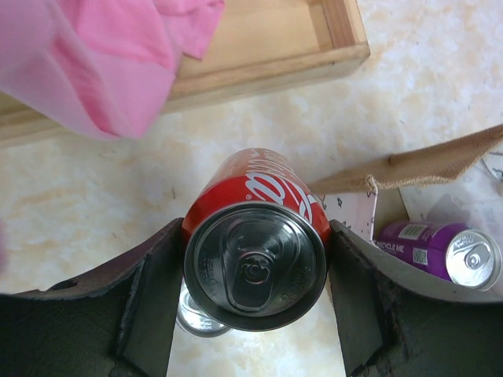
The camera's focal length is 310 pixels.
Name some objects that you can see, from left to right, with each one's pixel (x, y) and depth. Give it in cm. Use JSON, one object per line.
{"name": "pink cloth", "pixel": [137, 75], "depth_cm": 26.8}
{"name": "silver can", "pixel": [189, 317], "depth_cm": 22.8}
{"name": "wooden tray", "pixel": [257, 46], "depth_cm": 36.5}
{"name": "cardboard box", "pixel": [372, 187], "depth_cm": 20.8}
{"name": "purple soda can", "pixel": [457, 253], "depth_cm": 26.0}

